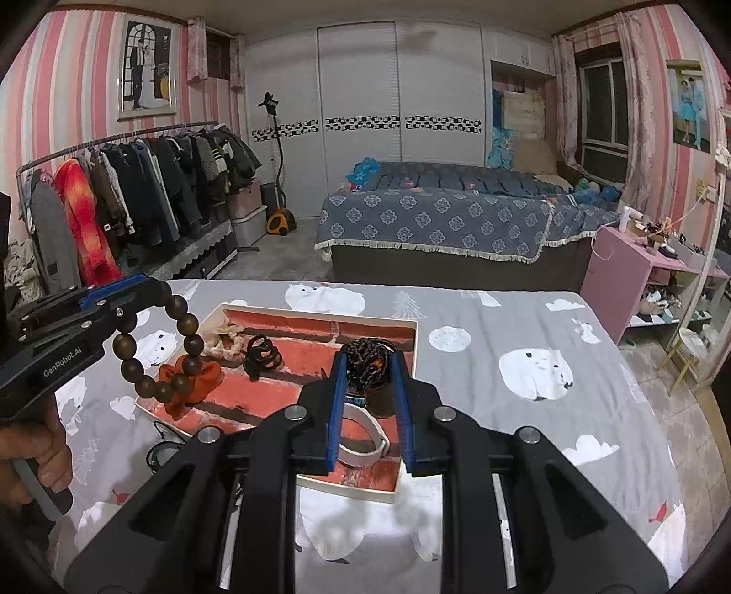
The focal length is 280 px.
### Estimate depth: point 359,262. In m, please.
1.53

### Please determine how far apart point 575,325 and point 336,117 are. In m, please.
3.33

### i need the depth for point 539,315
In m, please.
0.41

### Which one is more in the foreground, point 554,157 or point 535,286?
point 535,286

### Of the two, point 575,325 and point 336,117, which is closest to the camera?
point 575,325

